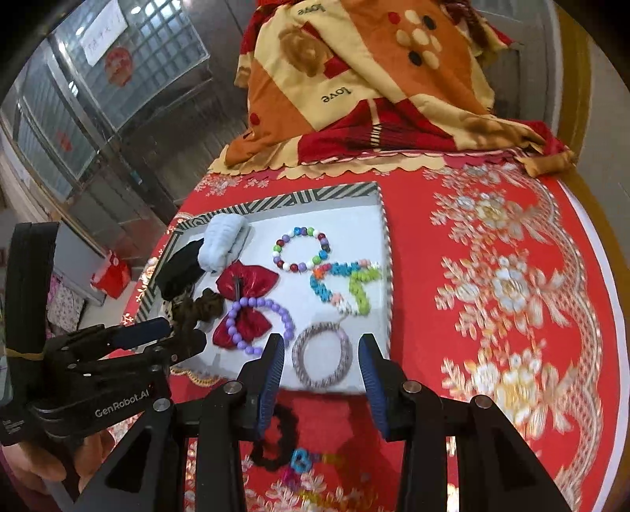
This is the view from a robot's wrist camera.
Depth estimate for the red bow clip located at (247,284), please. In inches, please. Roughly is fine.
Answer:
It's 10 inches away.
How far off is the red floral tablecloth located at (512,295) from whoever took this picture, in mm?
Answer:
The camera is 185 millimetres from the red floral tablecloth located at (512,295).
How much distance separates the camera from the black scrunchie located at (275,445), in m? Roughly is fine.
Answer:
Approximately 0.18 metres.
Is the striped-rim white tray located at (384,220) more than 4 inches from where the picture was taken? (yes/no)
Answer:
Yes
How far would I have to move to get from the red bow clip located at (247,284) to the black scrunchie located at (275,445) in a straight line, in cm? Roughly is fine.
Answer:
About 17 centimetres, straight-line.
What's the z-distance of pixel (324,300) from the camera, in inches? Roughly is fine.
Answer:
Its depth is about 9 inches.
